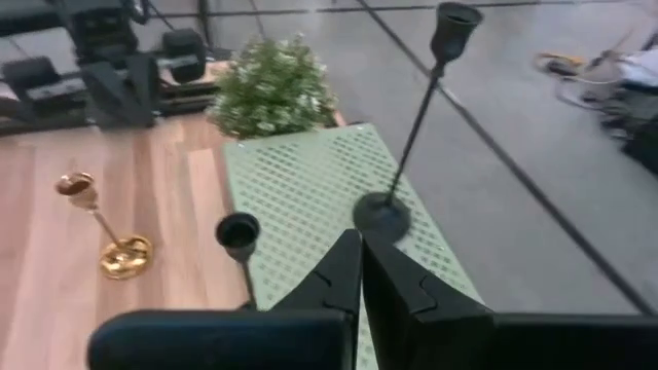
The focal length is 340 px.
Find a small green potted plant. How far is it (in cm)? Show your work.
Position in the image: (275, 101)
Opposite edges: (262, 41), (274, 134)
Size in the image = √((274 - 262)² + (134 - 41)²) = 94 px
Real size ≈ 12.5 cm
Depth = focal length × real size / size in the image = 340 × 12.5 / 94 = 45.2 cm
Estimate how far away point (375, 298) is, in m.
0.08
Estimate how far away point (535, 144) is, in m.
2.10
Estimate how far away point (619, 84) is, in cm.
259.7
